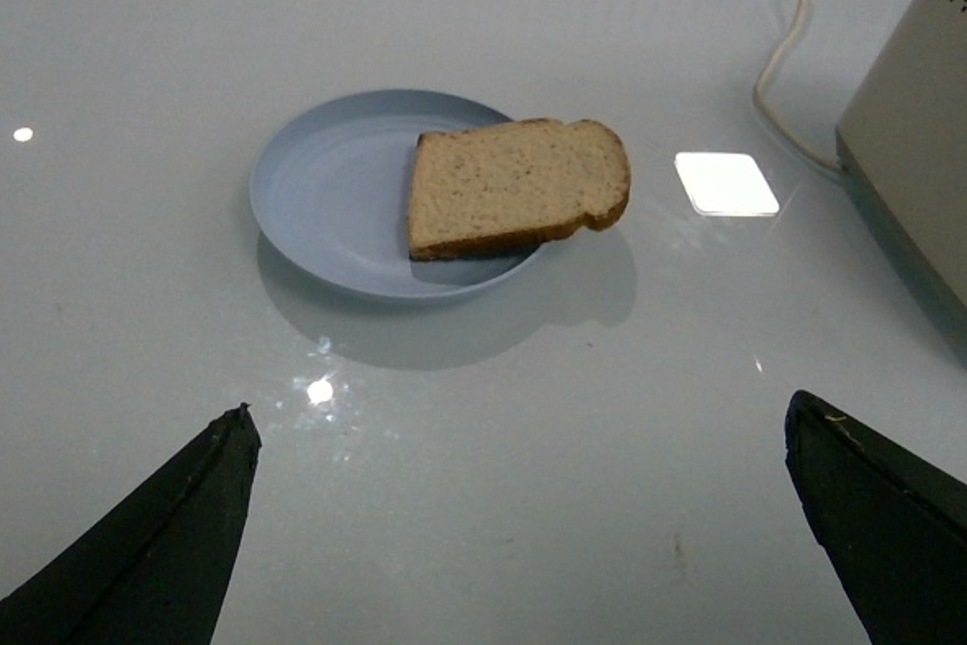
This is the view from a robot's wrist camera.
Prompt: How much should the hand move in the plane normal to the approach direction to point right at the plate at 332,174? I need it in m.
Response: left by 0.08 m, down by 0.10 m

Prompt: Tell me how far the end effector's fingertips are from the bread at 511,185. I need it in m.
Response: around 0.31 m

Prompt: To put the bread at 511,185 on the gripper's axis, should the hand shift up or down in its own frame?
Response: down

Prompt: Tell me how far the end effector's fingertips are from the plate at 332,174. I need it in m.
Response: around 0.37 m

